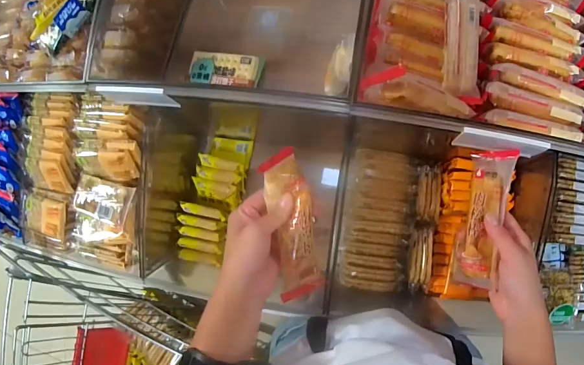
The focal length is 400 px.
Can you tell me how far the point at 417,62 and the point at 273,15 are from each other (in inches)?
9.89

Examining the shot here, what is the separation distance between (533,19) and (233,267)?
1.480ft

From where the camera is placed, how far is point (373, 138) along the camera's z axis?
68.9cm

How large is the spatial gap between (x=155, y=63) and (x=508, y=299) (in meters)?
0.580

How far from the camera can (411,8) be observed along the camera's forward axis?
42.1cm

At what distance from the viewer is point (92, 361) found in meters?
0.753

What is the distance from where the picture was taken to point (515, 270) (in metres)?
0.322

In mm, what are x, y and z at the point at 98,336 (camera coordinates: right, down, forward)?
(-446, 327, 764)

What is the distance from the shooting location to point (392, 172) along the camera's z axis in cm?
67.5

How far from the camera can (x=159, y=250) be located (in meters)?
0.685

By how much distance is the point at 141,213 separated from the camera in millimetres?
593

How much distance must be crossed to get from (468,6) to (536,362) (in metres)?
0.394

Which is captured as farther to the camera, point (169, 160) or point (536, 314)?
point (169, 160)

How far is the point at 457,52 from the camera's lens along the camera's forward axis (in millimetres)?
407

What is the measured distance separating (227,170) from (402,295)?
38.5 cm

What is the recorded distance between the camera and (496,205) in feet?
1.189

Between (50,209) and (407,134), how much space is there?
66.1cm

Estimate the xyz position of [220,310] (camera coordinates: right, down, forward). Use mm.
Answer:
(-70, 118, 356)

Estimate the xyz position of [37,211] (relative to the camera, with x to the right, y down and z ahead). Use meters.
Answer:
(-0.484, 0.045, 0.632)
